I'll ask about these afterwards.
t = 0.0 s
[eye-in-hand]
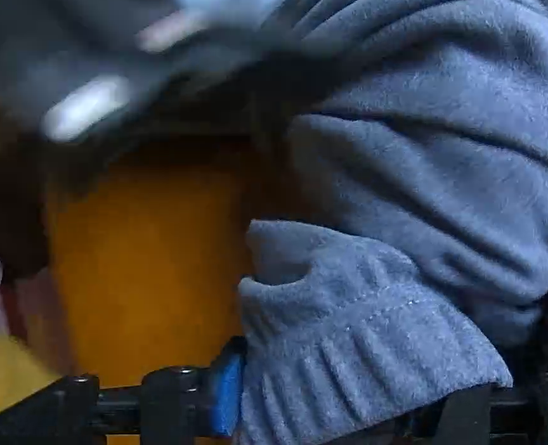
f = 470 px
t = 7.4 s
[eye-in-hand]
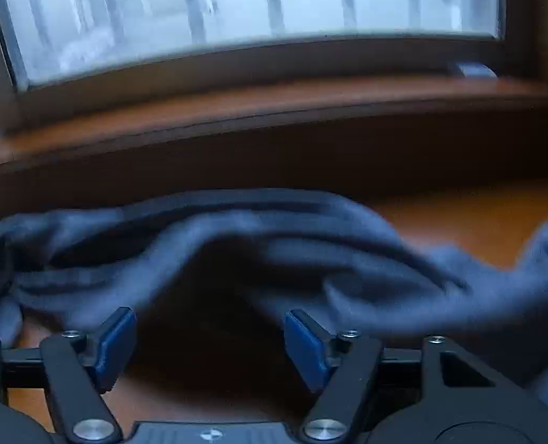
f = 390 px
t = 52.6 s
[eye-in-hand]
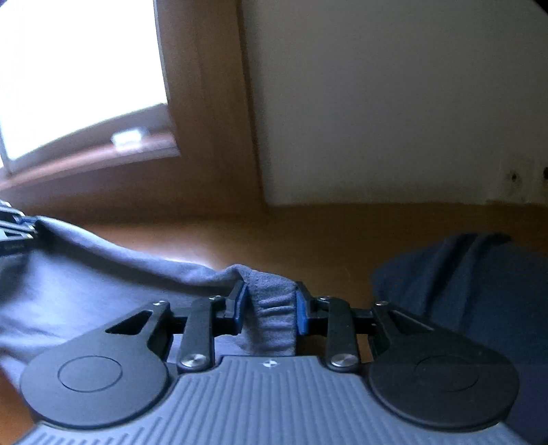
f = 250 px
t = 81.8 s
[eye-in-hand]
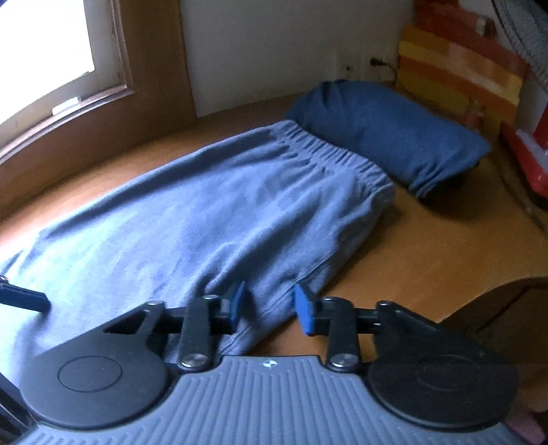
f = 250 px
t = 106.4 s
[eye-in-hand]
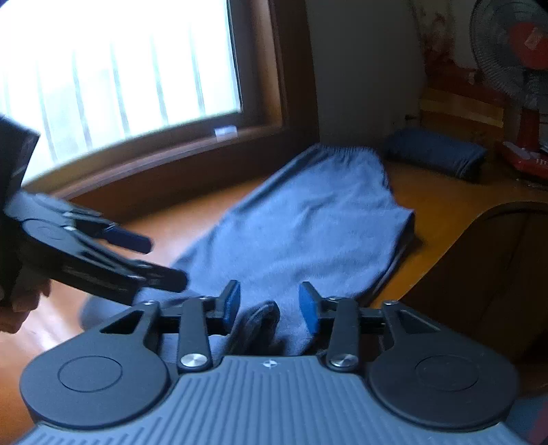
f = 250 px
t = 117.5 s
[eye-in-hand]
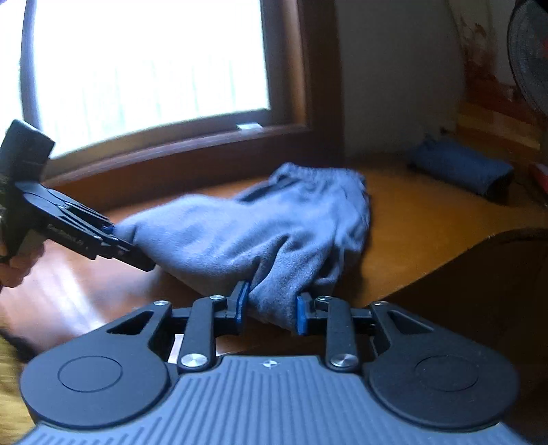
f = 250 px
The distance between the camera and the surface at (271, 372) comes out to 0.06m.
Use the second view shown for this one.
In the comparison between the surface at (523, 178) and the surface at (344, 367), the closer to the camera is the surface at (344, 367).
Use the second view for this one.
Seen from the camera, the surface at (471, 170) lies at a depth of 0.44m.
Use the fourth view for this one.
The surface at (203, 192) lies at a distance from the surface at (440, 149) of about 0.22m.
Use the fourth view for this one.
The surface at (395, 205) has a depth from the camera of 0.20m.
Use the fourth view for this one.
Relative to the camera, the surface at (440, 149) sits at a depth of 0.20m.
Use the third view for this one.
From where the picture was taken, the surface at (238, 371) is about 0.06m away.
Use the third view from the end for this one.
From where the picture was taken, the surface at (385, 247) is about 0.17m away.
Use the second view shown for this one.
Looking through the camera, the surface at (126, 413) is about 0.22m away.
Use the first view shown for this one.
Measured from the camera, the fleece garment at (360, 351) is 0.11m away.
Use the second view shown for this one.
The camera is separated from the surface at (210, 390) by 0.24m.
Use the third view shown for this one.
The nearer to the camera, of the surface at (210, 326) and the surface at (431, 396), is the surface at (431, 396).
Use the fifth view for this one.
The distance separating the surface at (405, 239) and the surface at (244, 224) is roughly 0.17m.
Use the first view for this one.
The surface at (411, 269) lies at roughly 0.11m from the camera.
